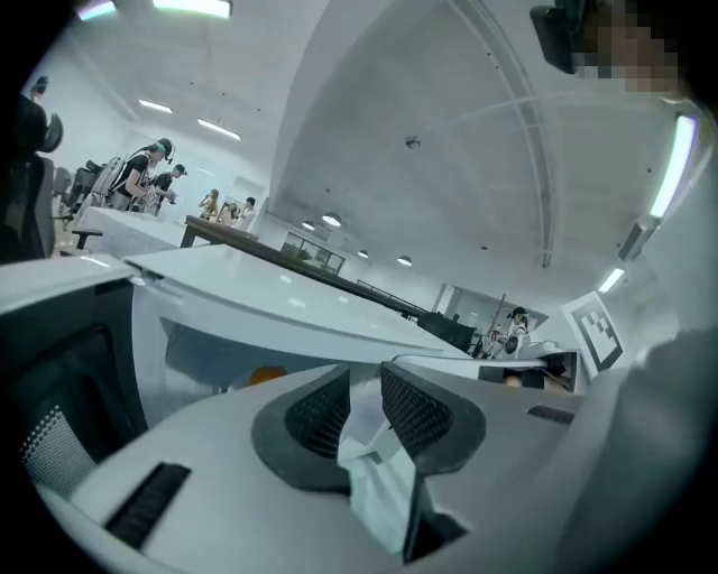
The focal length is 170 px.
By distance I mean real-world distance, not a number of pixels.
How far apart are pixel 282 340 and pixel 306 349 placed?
2.3 centimetres

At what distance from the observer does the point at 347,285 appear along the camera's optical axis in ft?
3.092

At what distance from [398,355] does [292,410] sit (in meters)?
0.154

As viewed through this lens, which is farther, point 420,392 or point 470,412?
point 420,392

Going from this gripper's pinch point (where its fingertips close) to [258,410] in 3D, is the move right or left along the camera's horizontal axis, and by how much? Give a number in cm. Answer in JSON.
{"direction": "left", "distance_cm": 4.3}

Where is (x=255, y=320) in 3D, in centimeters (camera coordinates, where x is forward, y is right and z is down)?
(10.8, -7.4, 2.6)

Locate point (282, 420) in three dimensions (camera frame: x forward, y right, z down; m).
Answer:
(0.045, -0.026, 0.047)

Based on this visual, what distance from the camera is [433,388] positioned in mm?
64

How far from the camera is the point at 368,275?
5525mm

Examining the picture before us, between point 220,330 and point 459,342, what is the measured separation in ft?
2.928

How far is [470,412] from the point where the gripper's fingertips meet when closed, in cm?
7.3

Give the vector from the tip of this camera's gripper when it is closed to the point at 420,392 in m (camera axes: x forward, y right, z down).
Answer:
(-0.044, 0.019, -0.004)

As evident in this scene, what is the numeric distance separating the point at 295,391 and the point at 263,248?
0.798 metres

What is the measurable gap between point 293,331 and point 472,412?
0.395 feet

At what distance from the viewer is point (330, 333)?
140mm

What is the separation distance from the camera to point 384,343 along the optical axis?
17.4cm

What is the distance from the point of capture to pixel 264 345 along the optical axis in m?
0.114

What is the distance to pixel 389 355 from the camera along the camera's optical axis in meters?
0.184

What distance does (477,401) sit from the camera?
48 millimetres

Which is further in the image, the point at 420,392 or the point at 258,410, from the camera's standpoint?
the point at 420,392

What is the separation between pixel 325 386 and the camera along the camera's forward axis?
7.5 centimetres

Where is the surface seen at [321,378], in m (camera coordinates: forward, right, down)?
(0.079, -0.020, 0.049)
